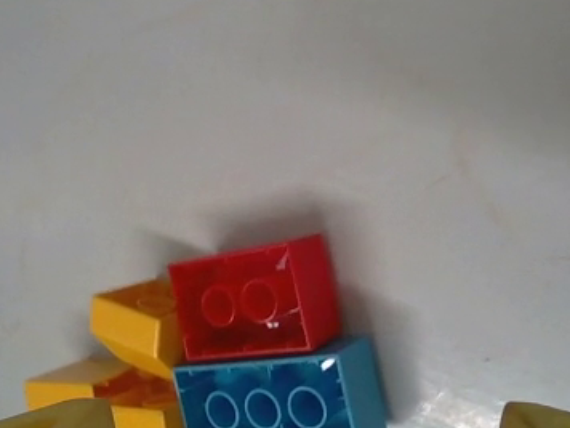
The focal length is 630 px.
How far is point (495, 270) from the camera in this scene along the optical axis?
0.172 m

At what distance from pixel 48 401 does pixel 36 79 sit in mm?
131

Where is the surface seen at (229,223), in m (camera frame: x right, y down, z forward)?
(-0.019, 0.003, 0.218)

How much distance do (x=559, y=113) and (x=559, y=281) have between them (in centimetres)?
4.4

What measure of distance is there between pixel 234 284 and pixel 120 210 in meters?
0.074

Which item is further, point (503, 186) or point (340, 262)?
point (340, 262)

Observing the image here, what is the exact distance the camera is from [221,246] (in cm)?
22.1

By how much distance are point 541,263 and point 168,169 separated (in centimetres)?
13.2

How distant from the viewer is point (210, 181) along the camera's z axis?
221 mm

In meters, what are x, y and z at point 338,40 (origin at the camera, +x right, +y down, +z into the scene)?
(0.016, -0.053, 0.190)

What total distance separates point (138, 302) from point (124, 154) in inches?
2.43

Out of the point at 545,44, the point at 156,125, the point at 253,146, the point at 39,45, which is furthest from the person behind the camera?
the point at 39,45

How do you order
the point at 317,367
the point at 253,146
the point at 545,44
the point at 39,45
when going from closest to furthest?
the point at 545,44, the point at 317,367, the point at 253,146, the point at 39,45

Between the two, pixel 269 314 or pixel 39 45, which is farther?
pixel 39 45

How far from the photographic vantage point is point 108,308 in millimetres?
210

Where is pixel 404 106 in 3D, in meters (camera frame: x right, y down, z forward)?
(0.034, -0.031, 0.181)

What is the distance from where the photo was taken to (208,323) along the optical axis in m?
0.200

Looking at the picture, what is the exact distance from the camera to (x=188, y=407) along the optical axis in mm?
206

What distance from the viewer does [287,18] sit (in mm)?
199

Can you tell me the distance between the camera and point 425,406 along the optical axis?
18.7 cm

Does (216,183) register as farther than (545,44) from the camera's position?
Yes

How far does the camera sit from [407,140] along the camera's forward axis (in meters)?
0.182

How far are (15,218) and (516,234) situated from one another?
214mm
